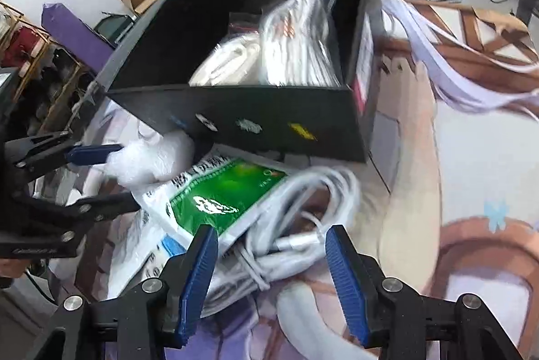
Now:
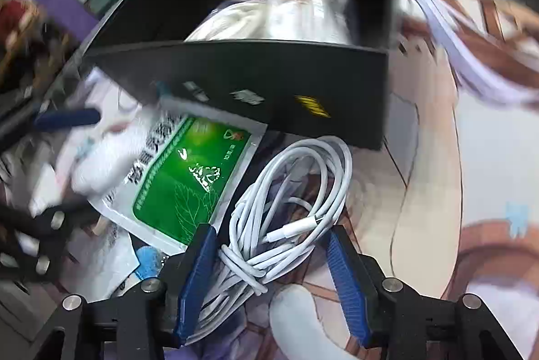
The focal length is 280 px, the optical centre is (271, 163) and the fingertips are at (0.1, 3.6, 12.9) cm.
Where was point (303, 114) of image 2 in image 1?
[295, 138]
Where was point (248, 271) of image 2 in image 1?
[256, 270]
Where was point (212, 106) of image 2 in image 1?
[220, 134]
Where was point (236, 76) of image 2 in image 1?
[238, 111]
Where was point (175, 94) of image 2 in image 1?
[188, 125]
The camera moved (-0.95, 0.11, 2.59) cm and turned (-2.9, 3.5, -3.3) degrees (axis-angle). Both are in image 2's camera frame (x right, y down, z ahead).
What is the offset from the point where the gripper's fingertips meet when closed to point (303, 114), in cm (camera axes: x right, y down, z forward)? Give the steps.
Same point in image 1: (295, 138)
Lens distortion: small
Corrected for the turn = (295, 138) rotated by (2.9, -3.5, 3.3) degrees = (280, 125)
Shift in x = 280 - 303 = -23 px
Pixels from centre = 280 - 271 = 9 px
Depth = (focal length · move right - pixels from centre · move ahead) / shift = (280 · (-0.95) - 9 · 2.59) / (-23) = (-266 - 23.31) / (-23) = -289.31 / (-23) = 12.6 cm
Right of the camera = (x - centre x) · depth / focal length = (303 - 271) · 12.6 / 280 = 1.4 cm
Down from the camera = (y - centre y) · depth / focal length = (114 - 163) · 12.6 / 280 = -2.2 cm
Offset = (right, down, depth) - fingertips = (1.4, -2.2, 12.6) - (0.1, 3.6, 12.9) = (1.3, -5.8, -0.3) cm
Between the fingers? no
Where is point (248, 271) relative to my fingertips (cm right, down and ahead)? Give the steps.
Same point in image 1: (256, 270)
Lens distortion: small
Corrected for the turn = (256, 270) rotated by (2.9, -3.5, 3.3) degrees = (234, 253)
Shift in y = 253 - 271 = -18 px
Pixels from centre = 253 - 163 = 90 px
Depth = (focal length · move down - pixels from centre · move ahead) / shift = (280 · 0.11 - 90 · 2.59) / (-18) = (30.8 - 233.1) / (-18) = -202.3 / (-18) = 11.2 cm
Right of the camera ≈ -1.0 cm
Down from the camera ≈ 4.6 cm
Offset = (right, down, depth) - fingertips = (-1.0, 4.6, 11.2) - (0.1, 3.6, 12.9) = (-1.1, 1.0, -1.7) cm
Between the fingers? yes
